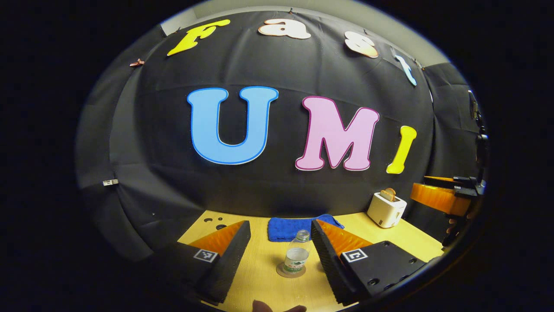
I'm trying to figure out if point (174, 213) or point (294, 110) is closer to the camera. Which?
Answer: Point (294, 110), I think.
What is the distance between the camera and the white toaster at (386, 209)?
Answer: Estimated at 19.0 inches.
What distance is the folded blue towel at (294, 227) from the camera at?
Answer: Somewhere near 22.3 inches.
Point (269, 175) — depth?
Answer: It's roughly 20.8 inches from the lens.
